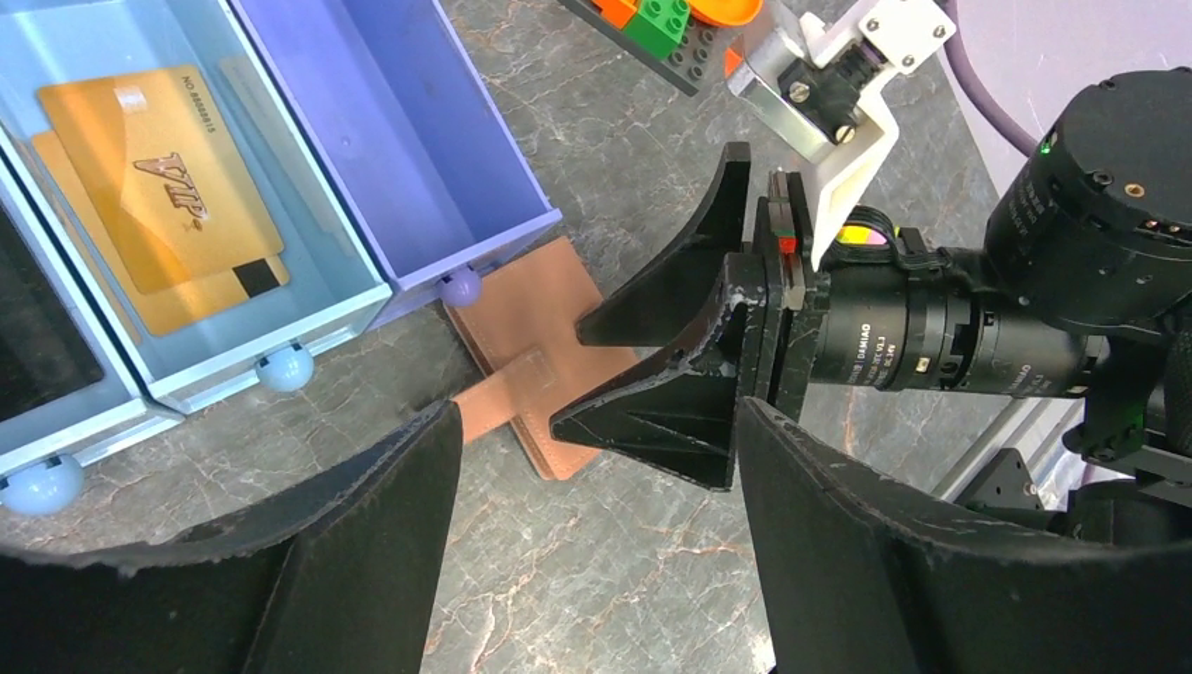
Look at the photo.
distance camera the orange-yellow credit card located at <138, 125> -> around 23.6 cm
how long is the thing, the orange-yellow credit card located at <138, 125> -> around 8.4 cm
